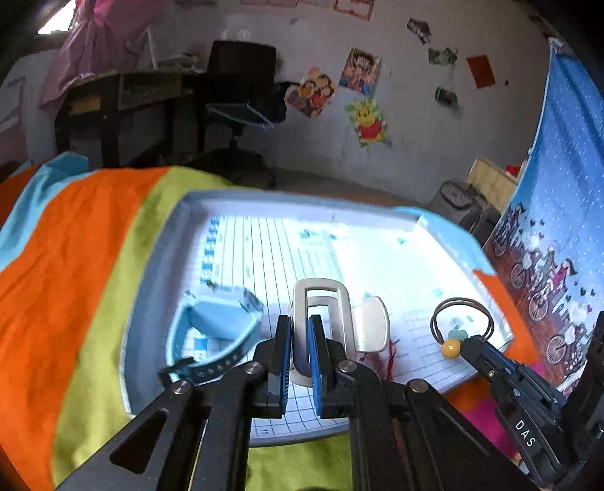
The spot at x=136, y=407 is it farther from camera than the spot at x=195, y=124? Write 1 for yes and 0 for no.
Answer:
0
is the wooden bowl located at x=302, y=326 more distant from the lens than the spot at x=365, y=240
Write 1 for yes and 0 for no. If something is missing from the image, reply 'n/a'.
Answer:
n/a
Where in the image do you see the grey tray, and how far from the camera (in meters)? If something is missing from the image, reply 'n/a'.
Answer:
x=151, y=302, 0.15 m
Depth to the spot at x=336, y=169, please. No need to be exact. Reply in plain English.
Answer:
It's 1.82 m away.
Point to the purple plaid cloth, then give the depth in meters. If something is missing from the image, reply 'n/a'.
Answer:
n/a
